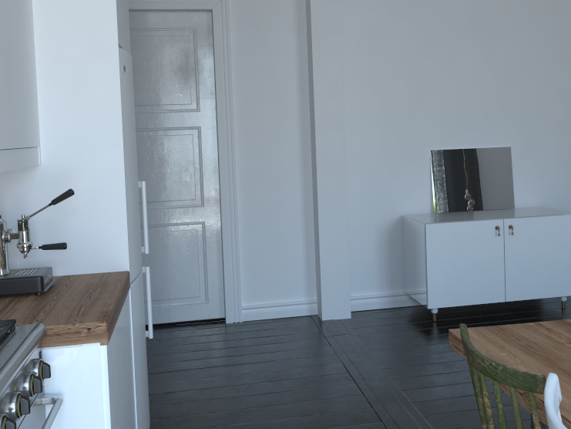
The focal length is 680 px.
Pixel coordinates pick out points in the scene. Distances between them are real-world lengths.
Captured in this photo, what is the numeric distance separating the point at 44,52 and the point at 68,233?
73 centimetres

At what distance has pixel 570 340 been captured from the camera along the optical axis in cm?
220

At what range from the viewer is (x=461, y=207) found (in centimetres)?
538

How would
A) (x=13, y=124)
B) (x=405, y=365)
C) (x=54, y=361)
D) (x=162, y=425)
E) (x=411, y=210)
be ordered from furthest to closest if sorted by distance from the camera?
(x=411, y=210) > (x=405, y=365) > (x=162, y=425) > (x=13, y=124) > (x=54, y=361)

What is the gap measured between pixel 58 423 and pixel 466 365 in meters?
2.64

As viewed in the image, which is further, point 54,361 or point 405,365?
point 405,365

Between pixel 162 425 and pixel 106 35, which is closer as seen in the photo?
pixel 106 35

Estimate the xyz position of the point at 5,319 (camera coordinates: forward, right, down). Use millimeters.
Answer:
(2191, -864, 321)

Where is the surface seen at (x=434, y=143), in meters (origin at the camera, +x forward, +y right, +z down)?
(5.34, 1.19, -0.56)

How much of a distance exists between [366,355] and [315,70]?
2.06 meters

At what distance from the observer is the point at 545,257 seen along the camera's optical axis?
498 cm

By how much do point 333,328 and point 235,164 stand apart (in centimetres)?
140

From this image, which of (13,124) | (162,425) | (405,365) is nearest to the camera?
(13,124)

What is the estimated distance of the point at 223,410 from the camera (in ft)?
11.9

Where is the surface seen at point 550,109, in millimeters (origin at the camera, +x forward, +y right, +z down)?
(5446, 2193, -860)

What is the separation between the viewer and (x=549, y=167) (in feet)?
18.1

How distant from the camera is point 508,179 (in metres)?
5.43

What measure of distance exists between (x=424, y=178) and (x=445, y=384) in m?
2.00

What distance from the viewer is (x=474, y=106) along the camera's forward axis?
5352 mm

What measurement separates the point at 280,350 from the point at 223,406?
91 centimetres

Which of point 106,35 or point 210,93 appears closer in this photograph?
point 106,35

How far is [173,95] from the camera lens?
5.07 m

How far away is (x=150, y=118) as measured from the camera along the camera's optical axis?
507 cm
